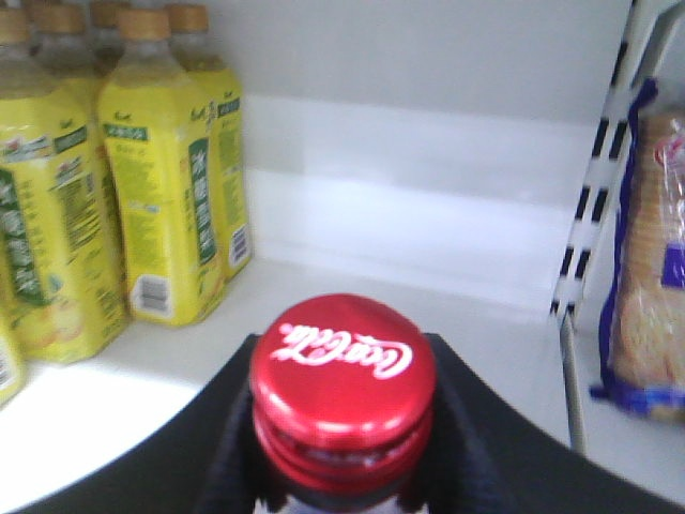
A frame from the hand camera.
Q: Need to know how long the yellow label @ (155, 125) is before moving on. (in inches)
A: 6.6 in.
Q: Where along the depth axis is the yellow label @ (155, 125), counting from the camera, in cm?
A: 32.8 cm.
